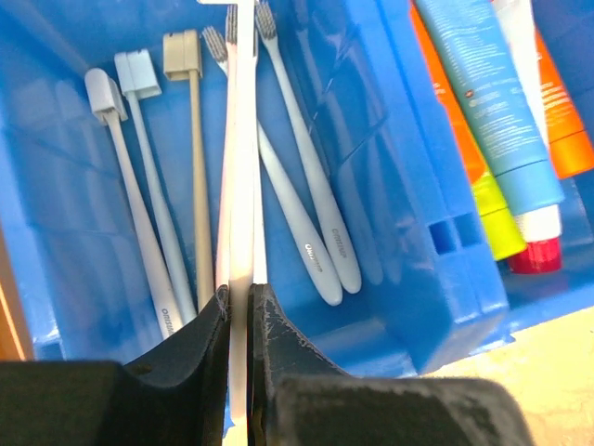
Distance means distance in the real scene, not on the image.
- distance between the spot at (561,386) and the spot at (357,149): 21.1 centimeters
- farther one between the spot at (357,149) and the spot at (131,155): The spot at (131,155)
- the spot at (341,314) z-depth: 24.4 centimeters
